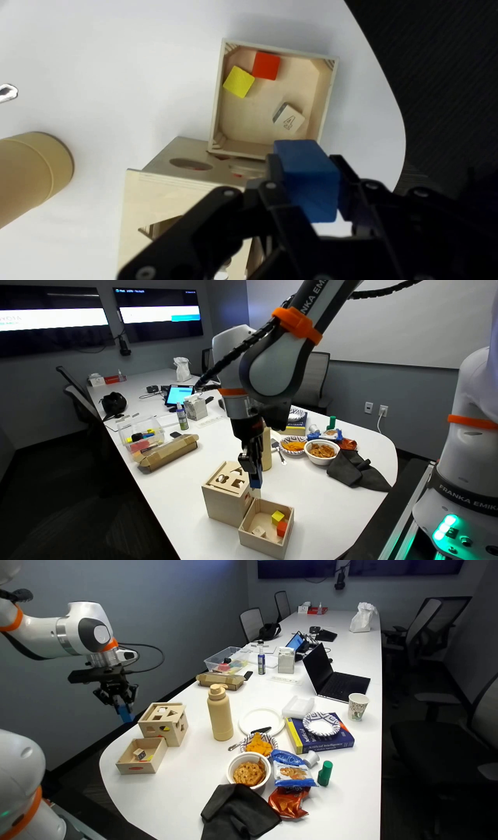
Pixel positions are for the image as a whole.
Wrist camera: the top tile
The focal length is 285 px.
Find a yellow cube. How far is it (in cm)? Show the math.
Position in the image: (238, 82)
Endpoints: (232, 93), (245, 71)
Span in the image = √((245 - 232)² + (93 - 71)²) = 26 px
True span ≈ 3.2 cm
Distance from the camera = focal length × true span / span in the image = 285 × 3.2 / 26 = 35.1 cm
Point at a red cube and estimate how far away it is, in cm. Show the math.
Position in the image: (267, 66)
Endpoints: (253, 63), (278, 69)
Span in the image = √((278 - 253)² + (69 - 63)²) = 26 px
True span ≈ 3.1 cm
Distance from the camera = focal length × true span / span in the image = 285 × 3.1 / 26 = 34.0 cm
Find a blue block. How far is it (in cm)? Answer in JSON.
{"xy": [311, 179], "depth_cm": 14.3}
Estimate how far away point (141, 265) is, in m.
0.082
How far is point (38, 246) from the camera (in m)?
0.442
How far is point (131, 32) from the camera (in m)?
0.365
